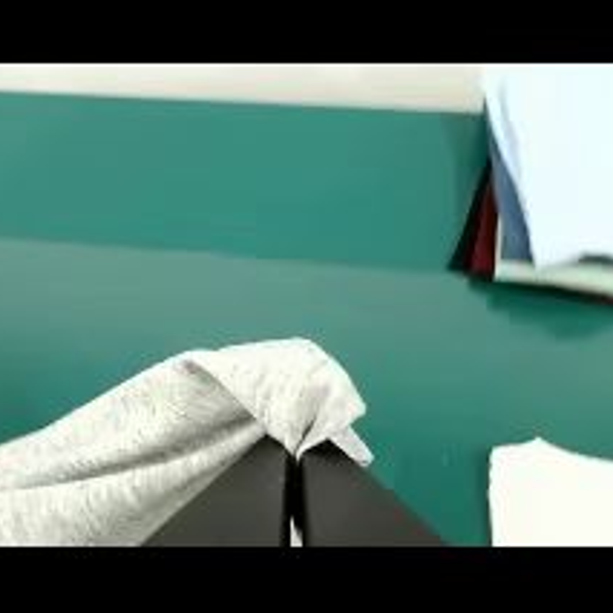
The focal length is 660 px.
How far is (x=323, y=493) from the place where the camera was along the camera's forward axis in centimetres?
12.3

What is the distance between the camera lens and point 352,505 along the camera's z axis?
116 millimetres

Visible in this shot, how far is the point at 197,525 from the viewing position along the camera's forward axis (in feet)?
0.35

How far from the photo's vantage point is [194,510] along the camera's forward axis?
0.11 meters
